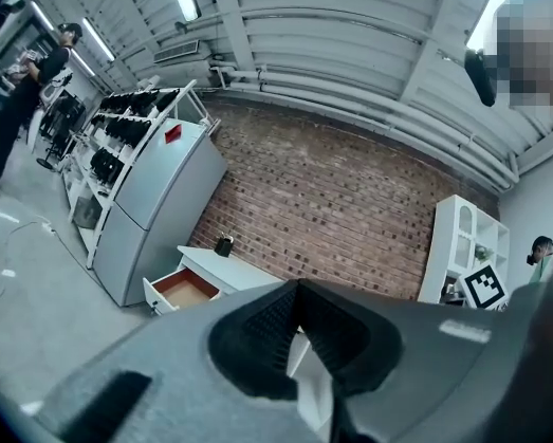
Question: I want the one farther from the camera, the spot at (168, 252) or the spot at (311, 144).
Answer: the spot at (311, 144)

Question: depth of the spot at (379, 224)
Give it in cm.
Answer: 125 centimeters

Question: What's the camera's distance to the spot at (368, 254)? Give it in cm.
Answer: 123 centimeters

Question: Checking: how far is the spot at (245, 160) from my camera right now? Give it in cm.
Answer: 161 centimeters

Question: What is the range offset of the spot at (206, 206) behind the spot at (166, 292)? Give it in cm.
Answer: 75 centimeters

